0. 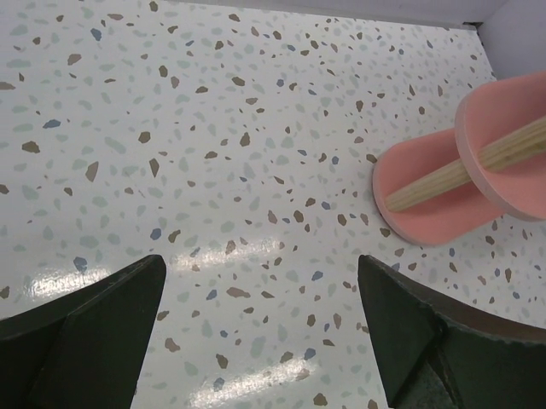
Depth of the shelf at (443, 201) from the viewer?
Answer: 54.7 centimeters
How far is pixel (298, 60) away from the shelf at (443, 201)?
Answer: 34.4 centimeters
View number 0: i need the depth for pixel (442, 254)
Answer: 55.1 centimeters
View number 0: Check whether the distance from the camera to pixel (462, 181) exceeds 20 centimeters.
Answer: yep
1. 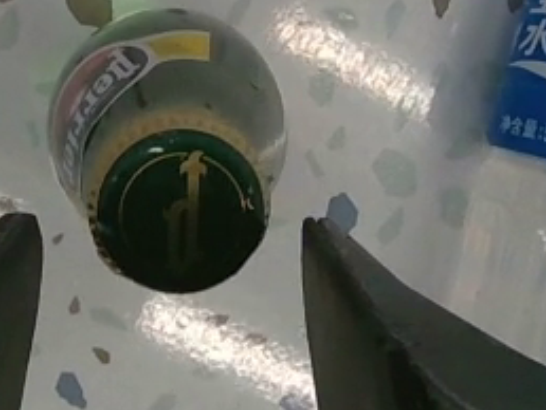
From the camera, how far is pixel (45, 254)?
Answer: 30.7 centimeters
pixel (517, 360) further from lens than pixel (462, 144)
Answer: nope
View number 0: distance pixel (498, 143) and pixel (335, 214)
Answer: 23.2 centimeters
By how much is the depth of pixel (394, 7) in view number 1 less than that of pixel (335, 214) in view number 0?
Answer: 20.1 centimeters
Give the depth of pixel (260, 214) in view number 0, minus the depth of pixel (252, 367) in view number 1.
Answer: 14.3 centimeters
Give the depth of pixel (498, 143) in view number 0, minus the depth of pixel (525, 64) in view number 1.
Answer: 6.3 centimeters
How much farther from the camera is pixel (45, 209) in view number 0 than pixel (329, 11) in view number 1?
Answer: 8.2 centimeters
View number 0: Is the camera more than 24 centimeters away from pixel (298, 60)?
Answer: yep
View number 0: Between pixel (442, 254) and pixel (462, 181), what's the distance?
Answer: 20.4 centimeters
